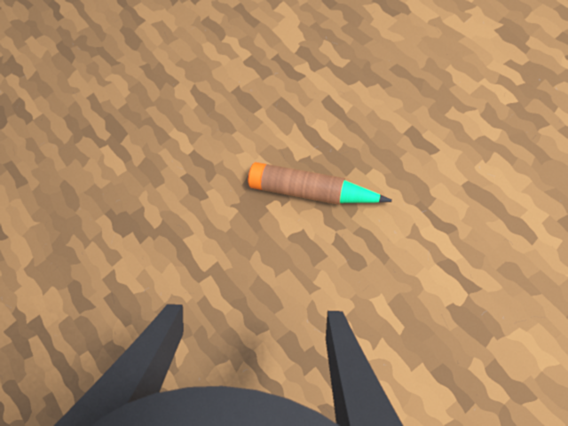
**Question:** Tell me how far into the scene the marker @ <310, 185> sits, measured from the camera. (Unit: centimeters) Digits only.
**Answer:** 28.2

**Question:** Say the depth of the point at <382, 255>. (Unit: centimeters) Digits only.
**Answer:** 27.9

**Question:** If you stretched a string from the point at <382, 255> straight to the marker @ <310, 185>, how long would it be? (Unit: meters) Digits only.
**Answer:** 0.064

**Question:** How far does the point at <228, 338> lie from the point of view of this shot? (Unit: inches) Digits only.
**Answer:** 10.8

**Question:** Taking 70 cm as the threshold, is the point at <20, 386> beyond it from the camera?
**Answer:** no

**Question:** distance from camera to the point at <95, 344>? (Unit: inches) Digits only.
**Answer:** 11.2

